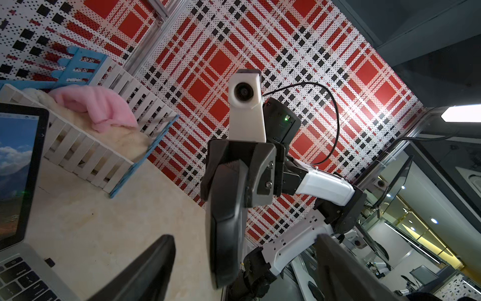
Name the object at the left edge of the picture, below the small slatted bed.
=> It is an open laptop.
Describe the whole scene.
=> A white and black robot arm with a camera stands over a pale tabletop, in front of a perforated wall patterned in red, white and black plaid. To the left are an open laptop and a small white and blue toy bed with a pink item lying in it. An indoor space with ceiling lights is visible on the right.
What 3D move, in the hand's own frame, puts the fingertips on the point at pixel (49, 262)? Measure in cm. Return JSON. Use signs: + is right and up and forward.
=> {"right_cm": -30.9, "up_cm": -18.5, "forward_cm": 10.2}
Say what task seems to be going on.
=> The robot seems to be set up for handling the soft pink item in the small toy bed, though the exact task isn't clear.
